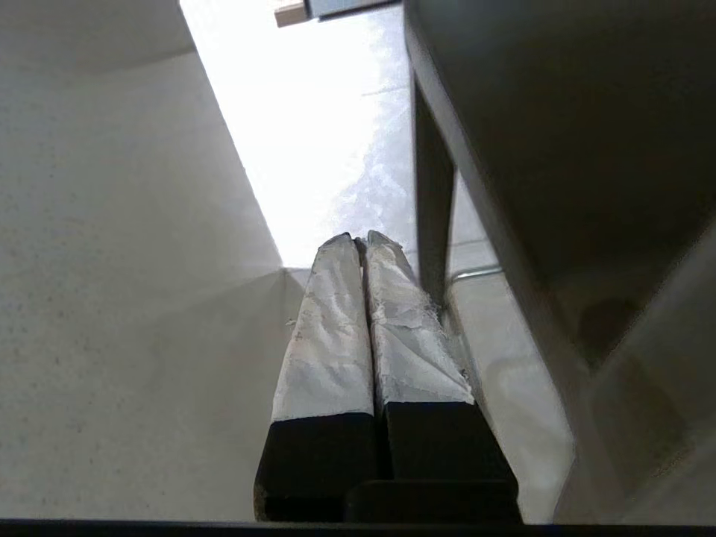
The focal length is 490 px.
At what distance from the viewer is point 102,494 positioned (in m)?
0.287

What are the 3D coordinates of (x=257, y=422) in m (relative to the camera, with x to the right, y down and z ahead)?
(-0.140, 0.213, 0.660)

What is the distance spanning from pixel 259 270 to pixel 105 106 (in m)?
0.476

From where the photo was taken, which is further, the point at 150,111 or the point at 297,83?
the point at 297,83

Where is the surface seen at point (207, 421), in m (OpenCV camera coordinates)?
(-0.153, 0.155, 0.479)

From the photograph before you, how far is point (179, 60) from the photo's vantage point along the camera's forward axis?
1.743 feet

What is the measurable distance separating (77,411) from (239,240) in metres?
0.447

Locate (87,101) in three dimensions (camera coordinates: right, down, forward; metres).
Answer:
(-0.190, -0.118, 0.325)

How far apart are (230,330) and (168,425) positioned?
21.9 cm

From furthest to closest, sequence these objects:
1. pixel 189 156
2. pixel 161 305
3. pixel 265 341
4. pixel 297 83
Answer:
pixel 297 83 > pixel 265 341 > pixel 189 156 > pixel 161 305

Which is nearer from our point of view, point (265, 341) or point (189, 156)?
point (189, 156)

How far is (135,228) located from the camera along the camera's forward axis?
0.378m

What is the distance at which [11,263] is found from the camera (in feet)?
0.767

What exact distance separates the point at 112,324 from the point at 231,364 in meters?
0.272

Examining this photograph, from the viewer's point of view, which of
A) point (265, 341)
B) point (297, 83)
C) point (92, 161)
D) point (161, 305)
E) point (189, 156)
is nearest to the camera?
point (92, 161)

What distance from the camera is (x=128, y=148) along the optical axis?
15.10 inches

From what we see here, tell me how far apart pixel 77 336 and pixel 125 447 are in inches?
3.57

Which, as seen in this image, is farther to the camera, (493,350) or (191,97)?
(493,350)

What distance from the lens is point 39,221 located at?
26.0 cm

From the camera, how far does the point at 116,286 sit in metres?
0.337

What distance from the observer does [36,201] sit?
0.847 ft

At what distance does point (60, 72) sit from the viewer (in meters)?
0.298

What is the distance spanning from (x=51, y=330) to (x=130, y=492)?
136 mm
